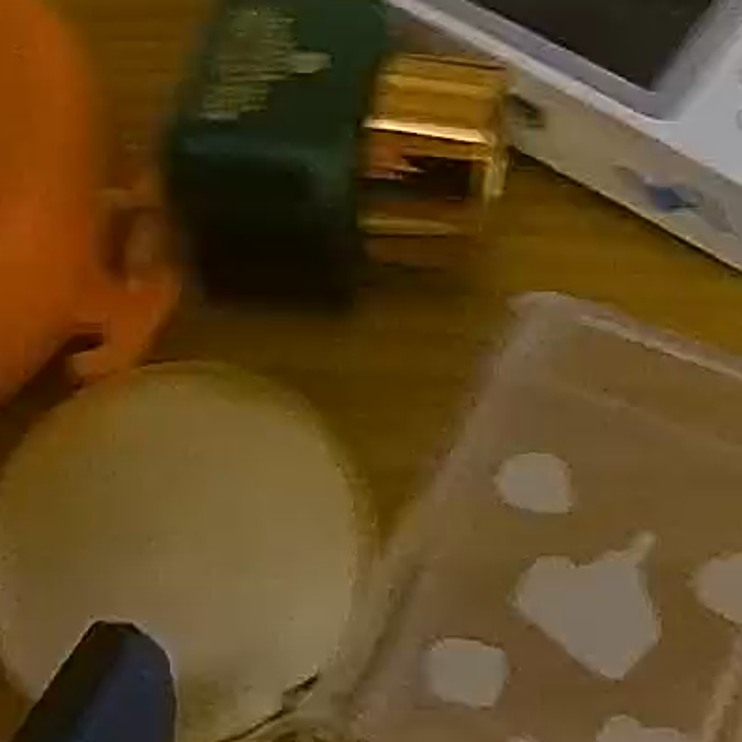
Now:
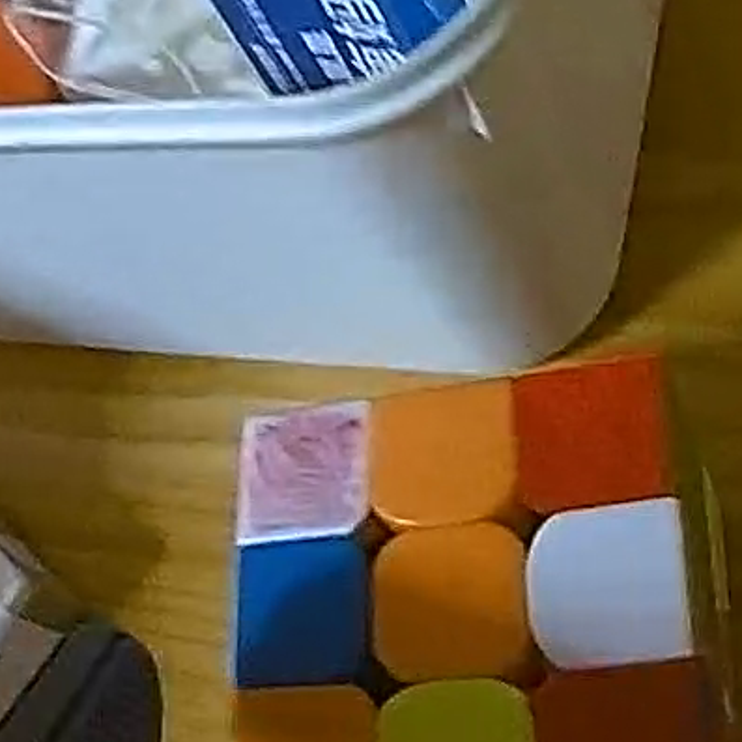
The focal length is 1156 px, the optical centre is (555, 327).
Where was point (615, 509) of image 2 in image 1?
out of view
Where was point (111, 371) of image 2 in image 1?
out of view
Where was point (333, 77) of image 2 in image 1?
out of view
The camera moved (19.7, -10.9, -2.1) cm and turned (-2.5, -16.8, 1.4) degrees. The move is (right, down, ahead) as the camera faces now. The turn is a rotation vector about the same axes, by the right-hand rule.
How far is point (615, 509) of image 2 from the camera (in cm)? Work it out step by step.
Match in image 1: out of view, so can't triangulate
Estimated depth ≈ 12.5 cm
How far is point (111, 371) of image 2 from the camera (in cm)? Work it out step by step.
Match in image 1: out of view, so can't triangulate
Estimated depth ≈ 21.9 cm
